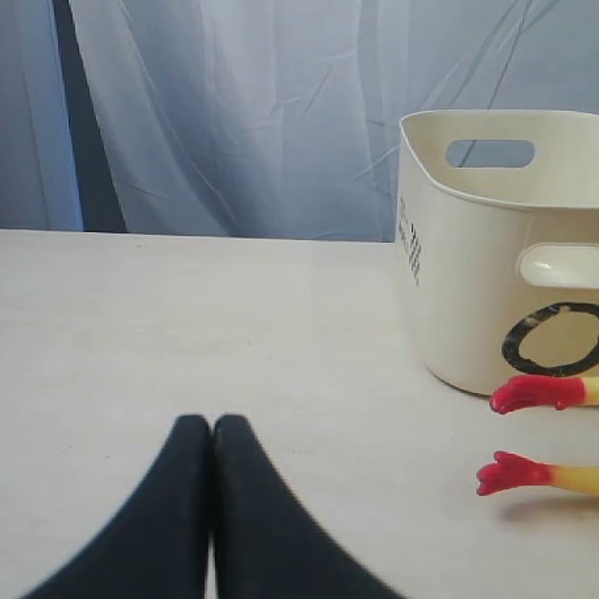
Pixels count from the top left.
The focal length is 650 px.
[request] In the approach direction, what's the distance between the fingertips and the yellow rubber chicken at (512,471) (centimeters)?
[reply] 17.4 cm.
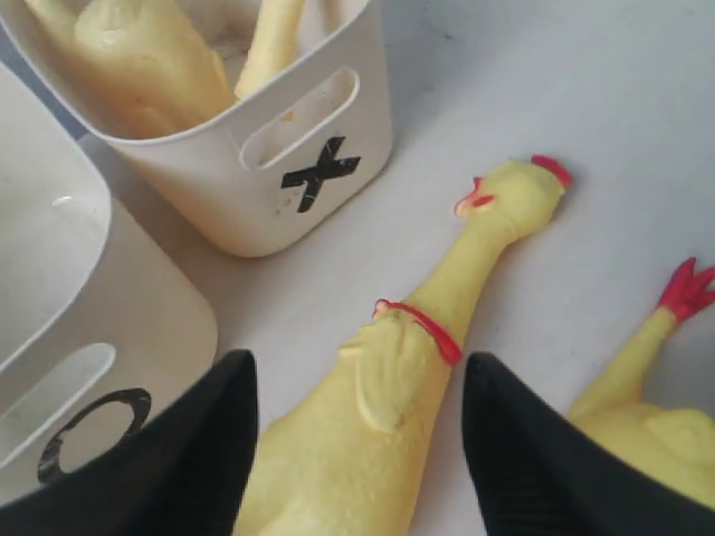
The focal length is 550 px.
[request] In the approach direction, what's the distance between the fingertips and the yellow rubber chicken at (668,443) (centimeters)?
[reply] 7.3 cm.
